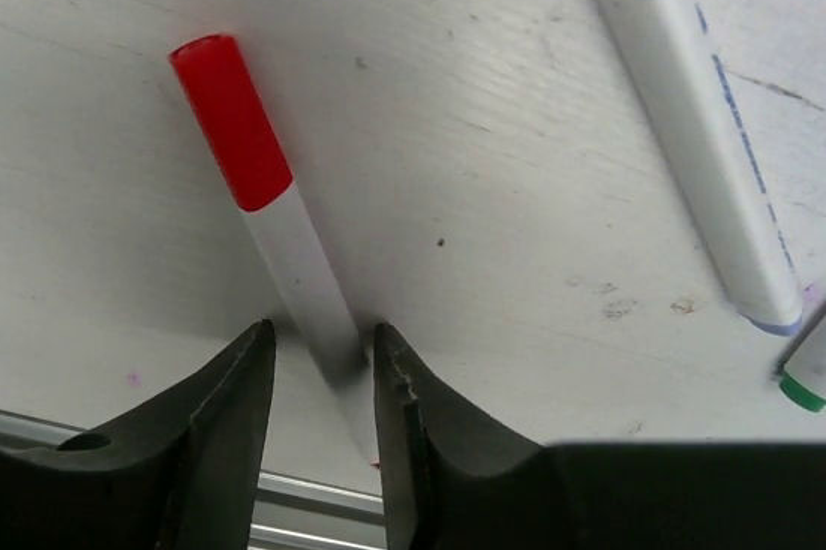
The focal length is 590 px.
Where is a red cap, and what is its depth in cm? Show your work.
Location: (207, 63)
Edge pixels: (198, 40), (272, 200)
Apparent span = sqrt((272 - 198)**2 + (200 - 40)**2) = 176 px
Real span ~ 3.2 cm
Distance from the camera = focal length * real span / apparent span = 590 * 3.2 / 176 = 10.7 cm
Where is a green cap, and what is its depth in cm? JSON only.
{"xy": [793, 391], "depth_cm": 14.7}
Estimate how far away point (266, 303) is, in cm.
14.3
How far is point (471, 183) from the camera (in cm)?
11.9
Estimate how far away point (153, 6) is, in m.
0.10
